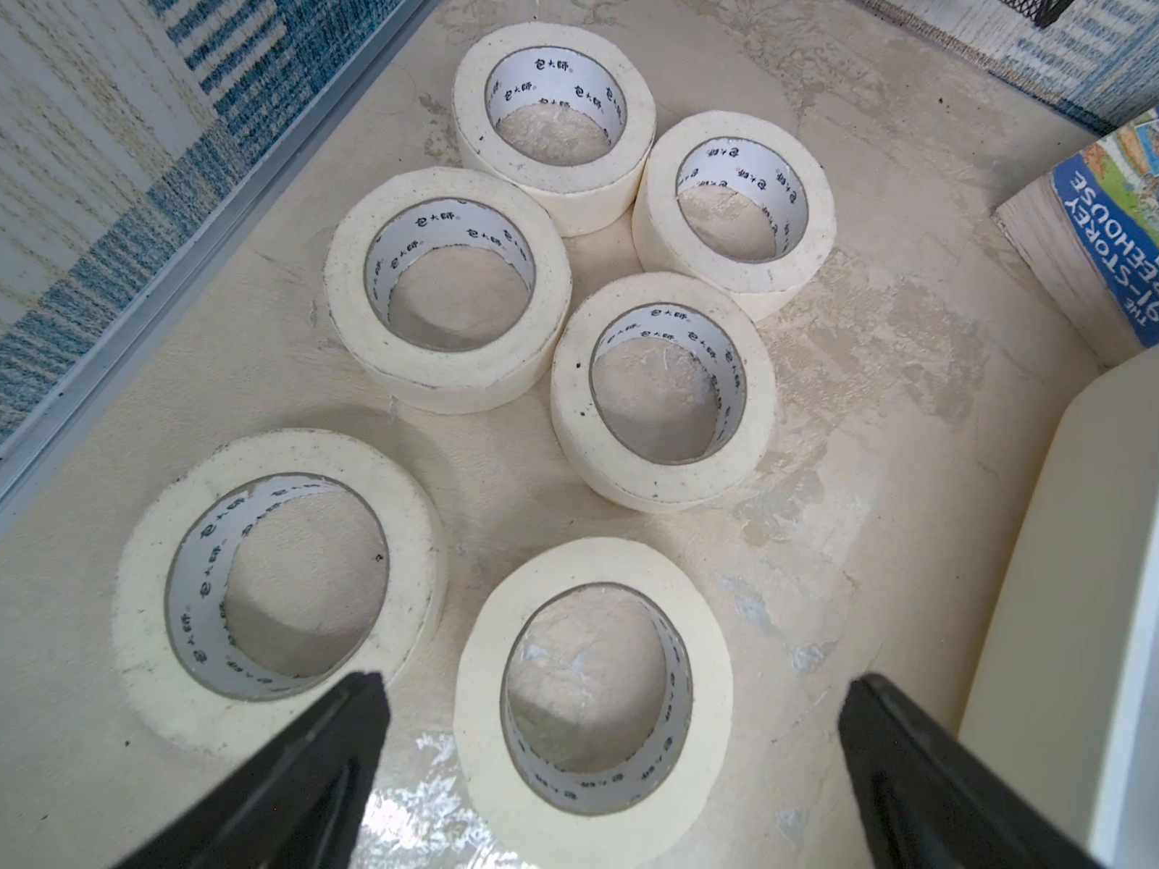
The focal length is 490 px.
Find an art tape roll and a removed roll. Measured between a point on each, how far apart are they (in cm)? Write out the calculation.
Art tape roll: at (557, 64), depth ≈ 29.4 cm
Removed roll: at (432, 209), depth ≈ 24.9 cm
Offset across the image ≈ 11.6 cm
Depth offset = 29.4 − 24.9 = 4.5 cm
Total distance = √(offset across the image² + depth offset²) = √(11.6² + 4.5²) = 12.4 cm
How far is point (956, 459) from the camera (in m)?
0.29
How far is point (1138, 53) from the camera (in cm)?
37.8
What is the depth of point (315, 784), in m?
0.07
